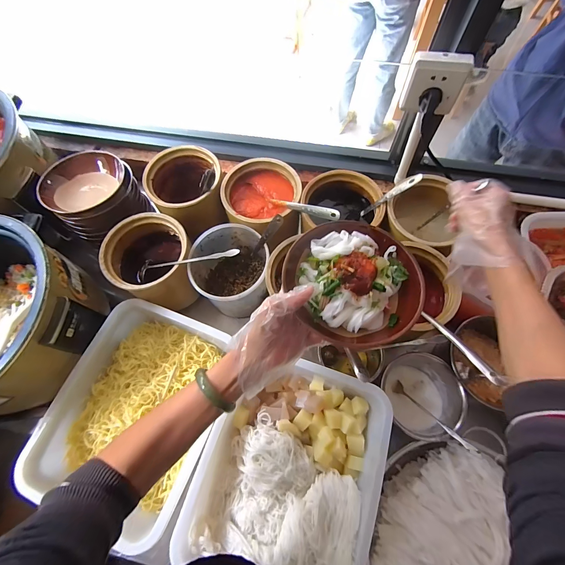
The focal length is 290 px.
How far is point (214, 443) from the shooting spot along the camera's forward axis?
1.524 ft

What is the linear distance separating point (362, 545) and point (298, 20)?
8.871 ft

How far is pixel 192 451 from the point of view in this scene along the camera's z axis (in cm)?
46.4

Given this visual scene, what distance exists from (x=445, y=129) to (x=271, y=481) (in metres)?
2.662

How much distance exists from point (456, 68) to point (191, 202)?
499 millimetres

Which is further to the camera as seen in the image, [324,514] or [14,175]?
[14,175]

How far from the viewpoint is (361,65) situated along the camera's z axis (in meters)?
1.707

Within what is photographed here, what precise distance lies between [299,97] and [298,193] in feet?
6.441

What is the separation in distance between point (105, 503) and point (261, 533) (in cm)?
27.9

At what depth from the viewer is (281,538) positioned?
1.419 feet

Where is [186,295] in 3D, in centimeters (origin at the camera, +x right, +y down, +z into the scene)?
(-20.9, 2.8, 63.6)

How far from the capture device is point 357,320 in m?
0.366

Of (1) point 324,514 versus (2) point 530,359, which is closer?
(2) point 530,359

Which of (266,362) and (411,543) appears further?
(411,543)

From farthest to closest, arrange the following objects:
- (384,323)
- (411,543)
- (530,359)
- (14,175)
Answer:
(14,175) → (411,543) → (384,323) → (530,359)

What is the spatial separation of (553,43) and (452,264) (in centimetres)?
71.1

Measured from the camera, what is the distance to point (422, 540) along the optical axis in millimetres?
425

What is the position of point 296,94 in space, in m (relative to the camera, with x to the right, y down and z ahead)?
(0.105, -1.380, 2.145)

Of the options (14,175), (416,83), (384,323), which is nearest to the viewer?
(384,323)

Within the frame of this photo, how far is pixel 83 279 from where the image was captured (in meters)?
0.578

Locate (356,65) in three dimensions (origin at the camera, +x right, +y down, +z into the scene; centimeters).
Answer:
(41.7, -122.9, 165.5)

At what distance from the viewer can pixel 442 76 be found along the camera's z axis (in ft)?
1.502

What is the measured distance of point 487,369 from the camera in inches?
15.29
